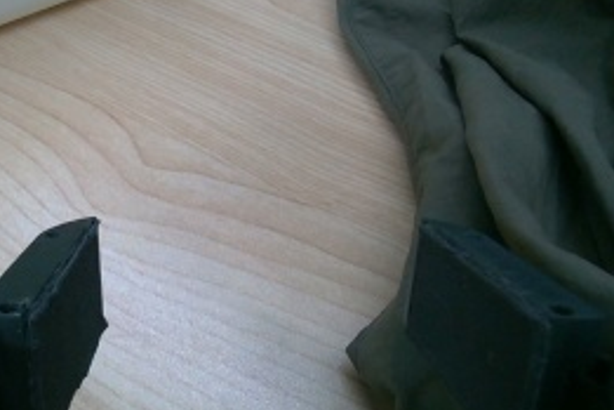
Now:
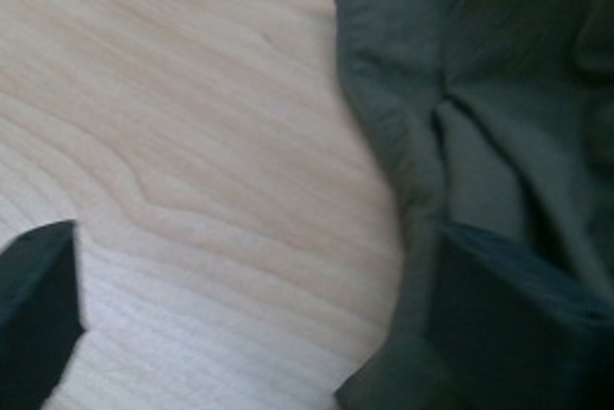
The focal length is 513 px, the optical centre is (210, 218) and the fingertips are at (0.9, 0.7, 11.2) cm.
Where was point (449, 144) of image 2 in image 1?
[461, 86]
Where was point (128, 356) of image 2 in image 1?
[131, 322]
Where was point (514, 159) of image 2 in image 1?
[532, 95]
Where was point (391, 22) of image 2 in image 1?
out of view
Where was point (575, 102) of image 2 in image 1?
[595, 35]
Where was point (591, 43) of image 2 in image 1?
out of view
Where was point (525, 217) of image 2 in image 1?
[549, 151]
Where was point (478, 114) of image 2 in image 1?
[491, 55]
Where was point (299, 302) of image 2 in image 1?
[306, 259]
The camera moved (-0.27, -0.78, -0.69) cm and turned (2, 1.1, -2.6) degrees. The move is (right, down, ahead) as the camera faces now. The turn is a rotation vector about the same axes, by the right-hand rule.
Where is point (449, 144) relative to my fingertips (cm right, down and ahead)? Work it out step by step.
In image 1: (461, 86)
Lens distortion: small
Without the rotation = (461, 86) rotated by (-2, -1.1, 2.6) degrees = (452, 117)
Parallax in y = 117 - 144 = -27 px
Pixels from centre = 117 - 218 = -101 px
Depth = (focal length · move down - pixels from centre · move ahead) / parallax = (513 · (-0.78) - (-101) · (-0.69)) / (-27) = (-400.14 - 69.69) / (-27) = -469.83 / (-27) = 17.4 cm
Right of the camera = (x - centre x) · depth / focal length = (449 - 210) · 17.4 / 513 = 8.1 cm
Down from the camera = (y - centre y) · depth / focal length = (144 - 218) · 17.4 / 513 = -2.5 cm
Offset = (right, down, depth) - fingertips = (8.1, -2.5, 17.4) - (0.9, 0.7, 11.2) = (7.2, -3.2, 6.2) cm
If I closed now, would that point be between the fingertips? no
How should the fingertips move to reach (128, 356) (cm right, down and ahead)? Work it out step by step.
In image 1: (131, 322)
Lens distortion: small
Without the rotation = (131, 322) rotated by (-2, -1.1, 2.6) degrees = (115, 337)
Parallax in y = 337 - 356 = -19 px
Pixels from centre = 337 - 218 = 119 px
Depth = (focal length · move down - pixels from centre · move ahead) / parallax = (513 · (-0.78) - 119 · (-0.69)) / (-19) = (-400.14 - (-82.11)) / (-19) = -318.03 / (-19) = 16.7 cm
Right of the camera = (x - centre x) · depth / focal length = (128 - 210) · 16.7 / 513 = -2.7 cm
Down from the camera = (y - centre y) · depth / focal length = (356 - 218) · 16.7 / 513 = 4.5 cm
Offset = (right, down, depth) - fingertips = (-2.7, 4.5, 16.7) - (0.9, 0.7, 11.2) = (-3.6, 3.8, 5.5) cm
If I closed now, would that point be between the fingertips? no
